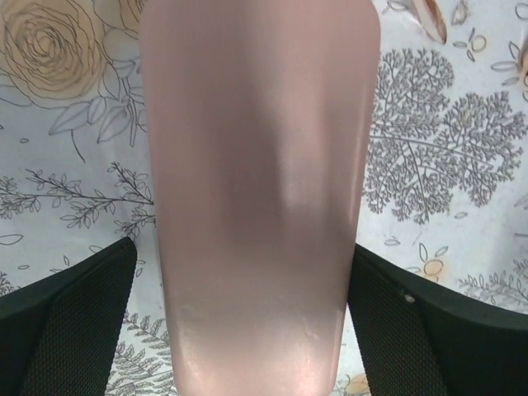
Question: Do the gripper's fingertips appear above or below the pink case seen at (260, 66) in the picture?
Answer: below

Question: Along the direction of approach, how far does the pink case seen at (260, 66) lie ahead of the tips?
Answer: 16 mm

